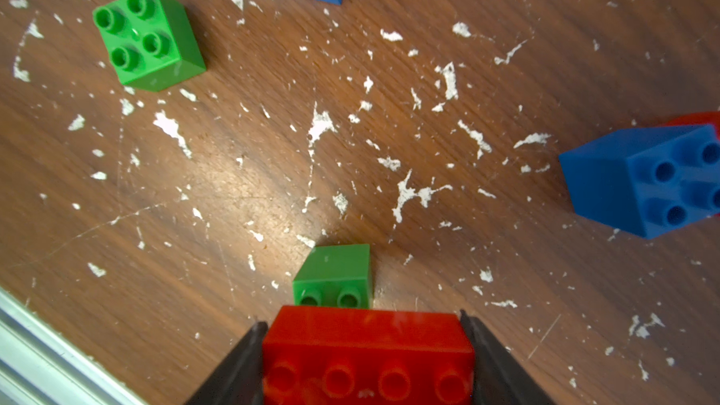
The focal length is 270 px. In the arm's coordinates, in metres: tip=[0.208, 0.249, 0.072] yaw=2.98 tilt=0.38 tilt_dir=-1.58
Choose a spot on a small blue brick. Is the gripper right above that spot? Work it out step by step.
Small blue brick: pixel (645, 178)
Spot straight below the gripper: (359, 338)
Gap right in the picture ~ 0.104 m
Gap up in the picture ~ 0.053 m
Picture right, in the arm's axes = (cos(yaw), sin(yaw)) = (cos(2.98), sin(2.98)) = (-0.987, 0.161)
Picture up, in the arm's axes = (-sin(yaw), cos(yaw)) = (-0.161, -0.987)
Move = gap right * picture right + gap up * picture up = 0.104 * (-0.987, 0.161) + 0.053 * (-0.161, -0.987) = (-0.111, -0.036) m
Target = tip + move = (0.208, 0.249) + (-0.111, -0.036) = (0.097, 0.213) m
Length of the move = sqrt((-0.111)**2 + (-0.036)**2) = 0.117 m
Lined up (within 0.02 m)? 0.117 >= 0.02, so no
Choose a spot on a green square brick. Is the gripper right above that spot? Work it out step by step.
Green square brick: pixel (143, 23)
Spot straight below the gripper: (359, 338)
Gap right in the picture ~ -0.100 m
Gap up in the picture ~ 0.113 m
Picture right, in the arm's axes = (cos(yaw), sin(yaw)) = (cos(2.98), sin(2.98)) = (-0.987, 0.161)
Picture up, in the arm's axes = (-sin(yaw), cos(yaw)) = (-0.161, -0.987)
Move = gap right * picture right + gap up * picture up = -0.100 * (-0.987, 0.161) + 0.113 * (-0.161, -0.987) = (0.081, -0.128) m
Target = tip + move = (0.208, 0.249) + (0.081, -0.128) = (0.289, 0.121) m
Length of the move = sqrt(0.081**2 + (-0.128)**2) = 0.151 m
Lined up (within 0.02 m)? 0.151 >= 0.02, so no
